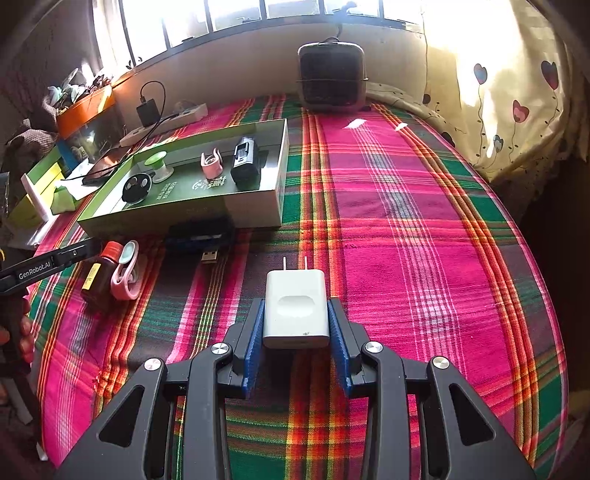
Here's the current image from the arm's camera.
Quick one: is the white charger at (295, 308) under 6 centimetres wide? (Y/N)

Y.

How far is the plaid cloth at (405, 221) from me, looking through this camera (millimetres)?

166

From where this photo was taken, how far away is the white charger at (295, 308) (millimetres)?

111

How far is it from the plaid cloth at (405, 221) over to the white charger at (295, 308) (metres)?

0.117

